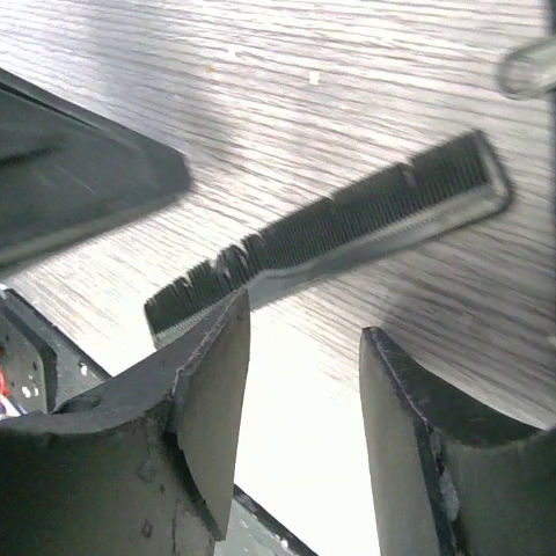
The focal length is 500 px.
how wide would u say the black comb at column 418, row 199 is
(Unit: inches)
about 0.9 in
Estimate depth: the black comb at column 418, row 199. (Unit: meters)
about 0.132 m
